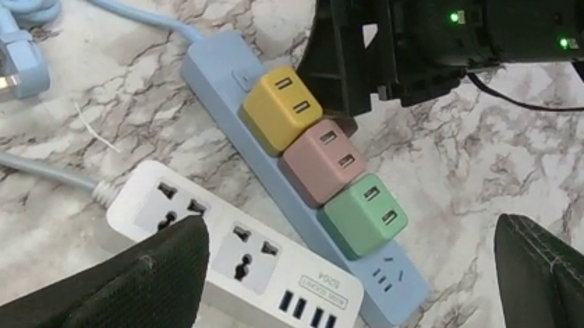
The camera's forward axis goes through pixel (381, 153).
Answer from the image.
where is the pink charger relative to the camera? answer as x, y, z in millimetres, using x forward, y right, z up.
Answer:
[362, -34, -7]
